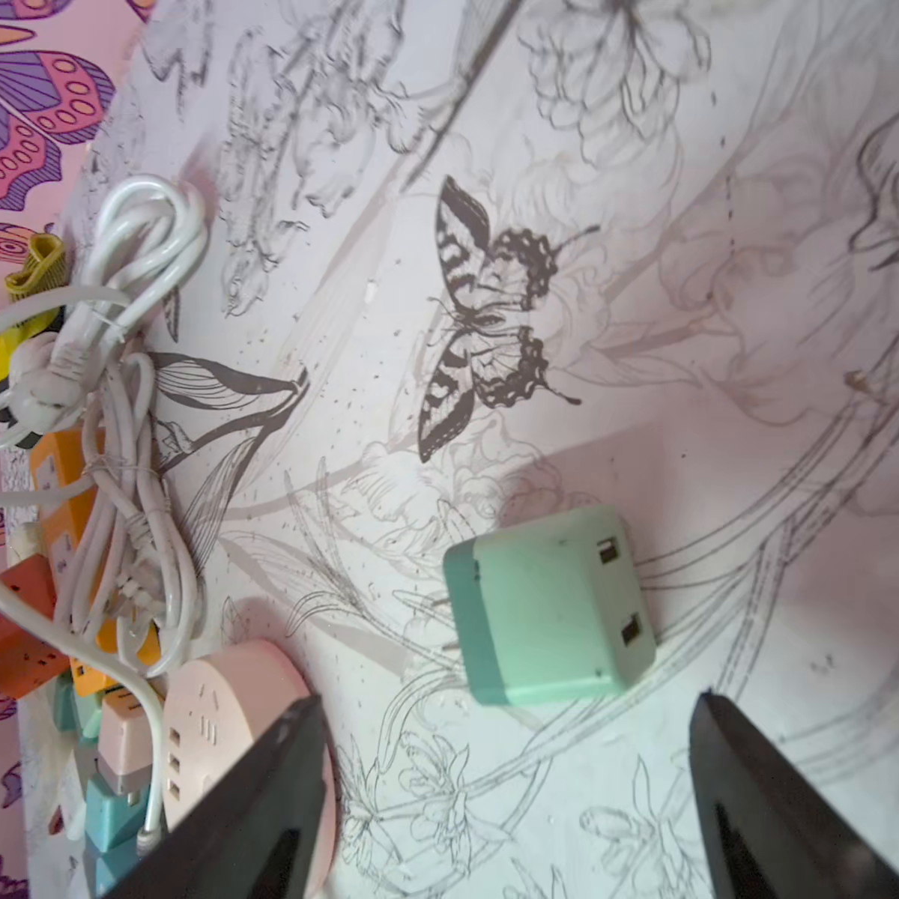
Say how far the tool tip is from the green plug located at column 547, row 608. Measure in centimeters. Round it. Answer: Distance is 3 cm.
